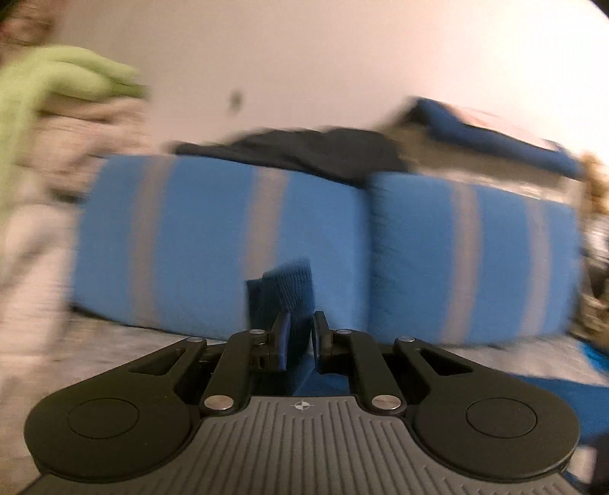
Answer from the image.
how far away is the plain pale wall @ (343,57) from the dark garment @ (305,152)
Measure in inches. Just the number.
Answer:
16.2
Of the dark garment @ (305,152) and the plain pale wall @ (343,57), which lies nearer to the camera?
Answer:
dark garment
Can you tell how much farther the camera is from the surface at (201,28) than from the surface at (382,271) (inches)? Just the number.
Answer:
5.9
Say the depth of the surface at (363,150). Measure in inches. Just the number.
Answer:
20.4
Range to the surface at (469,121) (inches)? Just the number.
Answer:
18.2
